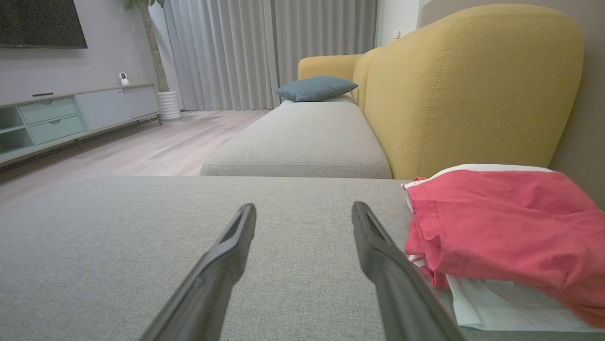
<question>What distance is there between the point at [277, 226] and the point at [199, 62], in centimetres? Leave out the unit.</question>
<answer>414.2</answer>
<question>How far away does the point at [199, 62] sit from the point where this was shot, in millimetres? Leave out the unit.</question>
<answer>3739</answer>
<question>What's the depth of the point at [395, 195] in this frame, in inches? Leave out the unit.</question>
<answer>14.5</answer>
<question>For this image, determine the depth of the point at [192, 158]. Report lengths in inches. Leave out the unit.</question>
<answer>69.6</answer>
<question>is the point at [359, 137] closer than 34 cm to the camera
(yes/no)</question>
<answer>no</answer>
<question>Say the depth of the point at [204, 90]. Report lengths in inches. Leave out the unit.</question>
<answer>153.2</answer>
